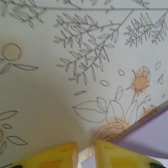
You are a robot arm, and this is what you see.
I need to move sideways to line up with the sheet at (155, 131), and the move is six centimetres to the right.
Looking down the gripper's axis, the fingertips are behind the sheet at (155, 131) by three centimetres.
